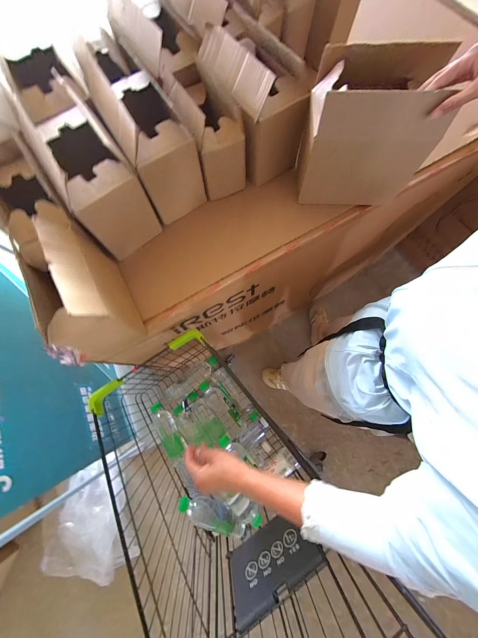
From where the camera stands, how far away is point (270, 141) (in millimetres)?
495

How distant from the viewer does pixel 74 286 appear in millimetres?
331

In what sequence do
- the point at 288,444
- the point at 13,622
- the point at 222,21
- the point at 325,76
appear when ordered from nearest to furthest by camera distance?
the point at 325,76 < the point at 222,21 < the point at 288,444 < the point at 13,622

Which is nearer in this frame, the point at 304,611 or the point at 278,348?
the point at 304,611

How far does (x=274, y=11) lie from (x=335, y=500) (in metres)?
1.042

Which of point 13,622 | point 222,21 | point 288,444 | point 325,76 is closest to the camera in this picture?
point 325,76

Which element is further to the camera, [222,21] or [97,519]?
[97,519]

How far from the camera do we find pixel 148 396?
75.0 centimetres

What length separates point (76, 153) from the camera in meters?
0.479

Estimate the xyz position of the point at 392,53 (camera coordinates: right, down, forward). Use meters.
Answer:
(0.265, -0.459, 0.380)

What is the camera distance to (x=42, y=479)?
2.057 feet

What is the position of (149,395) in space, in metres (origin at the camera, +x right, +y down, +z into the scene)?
(-0.307, 0.263, 0.753)

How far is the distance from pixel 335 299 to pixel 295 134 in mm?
970

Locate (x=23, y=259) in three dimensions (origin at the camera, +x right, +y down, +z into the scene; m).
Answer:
(-0.379, -0.105, 0.386)

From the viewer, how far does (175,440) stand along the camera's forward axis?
0.734m

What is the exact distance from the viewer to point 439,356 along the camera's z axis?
233mm

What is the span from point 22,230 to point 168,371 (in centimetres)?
48.6

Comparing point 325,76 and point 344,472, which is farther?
point 344,472

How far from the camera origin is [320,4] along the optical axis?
577 mm

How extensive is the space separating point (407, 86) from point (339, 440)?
51.16 inches

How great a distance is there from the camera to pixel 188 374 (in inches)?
29.43

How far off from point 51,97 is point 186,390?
776 millimetres

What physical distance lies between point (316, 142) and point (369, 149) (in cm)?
10.3
